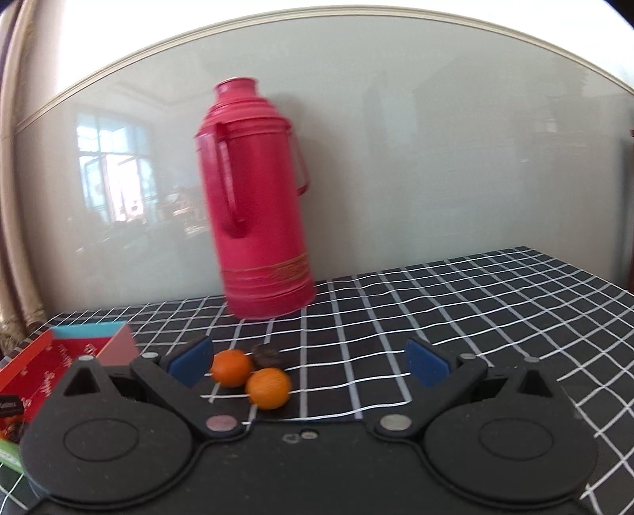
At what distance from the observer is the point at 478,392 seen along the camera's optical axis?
2.90 inches

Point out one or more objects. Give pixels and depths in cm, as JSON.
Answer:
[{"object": "dark fruit", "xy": [266, 353], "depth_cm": 29.5}, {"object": "tall red thermos", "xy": [258, 206], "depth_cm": 38.9}]

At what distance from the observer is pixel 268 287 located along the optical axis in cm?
42.1

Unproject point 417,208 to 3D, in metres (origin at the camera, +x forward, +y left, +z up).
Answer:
(0.544, -0.210, 0.119)

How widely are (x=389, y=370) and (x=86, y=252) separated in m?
0.68

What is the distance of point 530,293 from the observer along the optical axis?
0.35m

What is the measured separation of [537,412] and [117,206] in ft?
2.26

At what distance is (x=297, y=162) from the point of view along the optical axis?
19.10 inches

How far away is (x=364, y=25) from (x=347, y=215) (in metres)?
0.41

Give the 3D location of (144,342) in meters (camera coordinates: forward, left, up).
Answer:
(0.392, 0.255, -0.114)

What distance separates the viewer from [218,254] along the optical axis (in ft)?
1.44

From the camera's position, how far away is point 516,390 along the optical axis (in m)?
0.06

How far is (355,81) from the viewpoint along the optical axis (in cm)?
47.5

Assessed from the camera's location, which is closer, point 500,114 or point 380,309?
point 380,309

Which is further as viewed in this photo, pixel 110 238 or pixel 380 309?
pixel 110 238

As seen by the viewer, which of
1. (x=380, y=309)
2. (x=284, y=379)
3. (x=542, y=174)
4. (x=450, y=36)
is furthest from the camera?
(x=542, y=174)

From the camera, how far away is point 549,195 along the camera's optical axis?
0.54 m

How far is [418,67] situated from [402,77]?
0.158 ft
